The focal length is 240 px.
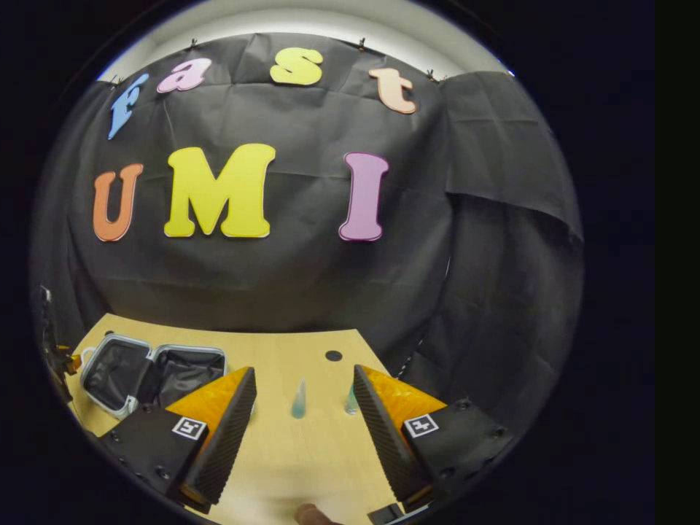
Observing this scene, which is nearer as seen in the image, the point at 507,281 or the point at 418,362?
the point at 507,281

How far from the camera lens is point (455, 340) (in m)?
0.92

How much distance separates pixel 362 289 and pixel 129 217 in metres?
0.87

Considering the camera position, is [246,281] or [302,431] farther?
[246,281]

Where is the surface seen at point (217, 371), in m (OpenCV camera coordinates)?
(-0.327, 0.314, 0.475)

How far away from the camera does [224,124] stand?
1.798 feet

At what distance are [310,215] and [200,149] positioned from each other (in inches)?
16.96

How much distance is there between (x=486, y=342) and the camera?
795 millimetres

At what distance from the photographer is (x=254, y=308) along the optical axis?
0.73 m

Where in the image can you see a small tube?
(298, 399)

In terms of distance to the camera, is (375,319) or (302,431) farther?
(375,319)

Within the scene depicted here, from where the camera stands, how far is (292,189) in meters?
0.67

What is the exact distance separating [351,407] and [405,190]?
0.80 meters

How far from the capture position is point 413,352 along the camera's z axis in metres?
1.06

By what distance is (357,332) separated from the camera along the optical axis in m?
0.88

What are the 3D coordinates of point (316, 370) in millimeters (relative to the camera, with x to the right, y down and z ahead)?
(-89, 358, 631)

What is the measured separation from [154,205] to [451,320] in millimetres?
1228

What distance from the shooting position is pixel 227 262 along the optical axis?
65.8cm
